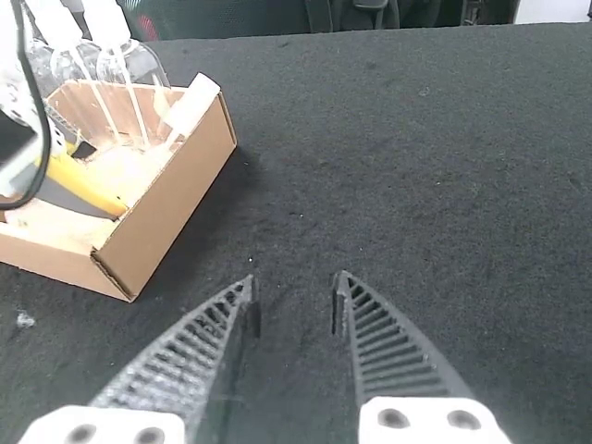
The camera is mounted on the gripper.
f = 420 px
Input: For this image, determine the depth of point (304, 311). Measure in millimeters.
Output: About 253mm
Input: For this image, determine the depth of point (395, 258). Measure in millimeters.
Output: About 263mm
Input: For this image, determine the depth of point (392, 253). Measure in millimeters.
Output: About 266mm
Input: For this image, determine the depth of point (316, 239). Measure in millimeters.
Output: About 285mm
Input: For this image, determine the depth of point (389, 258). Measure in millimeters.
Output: About 264mm
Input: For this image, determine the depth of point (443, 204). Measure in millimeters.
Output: About 282mm
